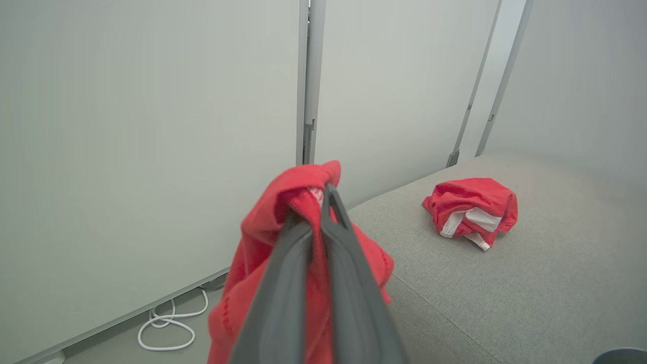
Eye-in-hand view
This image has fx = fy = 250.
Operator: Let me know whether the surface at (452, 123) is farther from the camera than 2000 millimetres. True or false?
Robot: False.
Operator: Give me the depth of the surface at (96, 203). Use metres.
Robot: 0.478
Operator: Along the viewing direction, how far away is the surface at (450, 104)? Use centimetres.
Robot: 122.4
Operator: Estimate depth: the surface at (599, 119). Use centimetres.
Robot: 93.3
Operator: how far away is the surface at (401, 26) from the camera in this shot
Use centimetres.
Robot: 80.4
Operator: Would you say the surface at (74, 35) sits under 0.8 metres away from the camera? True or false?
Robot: True.
